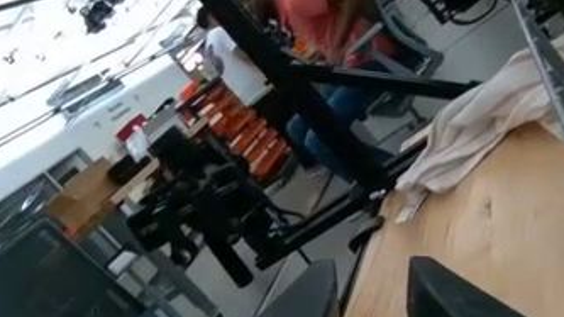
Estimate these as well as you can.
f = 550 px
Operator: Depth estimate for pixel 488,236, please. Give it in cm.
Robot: That's 43.9 cm.
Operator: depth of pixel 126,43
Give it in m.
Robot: Depth: 4.924 m.
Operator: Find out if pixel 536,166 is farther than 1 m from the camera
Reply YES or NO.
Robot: NO.
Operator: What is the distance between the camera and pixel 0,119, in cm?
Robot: Estimated at 437.4 cm.
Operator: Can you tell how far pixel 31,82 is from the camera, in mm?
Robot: Somewhere near 4528 mm.
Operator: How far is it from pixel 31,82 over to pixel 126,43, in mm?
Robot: Estimated: 847 mm.
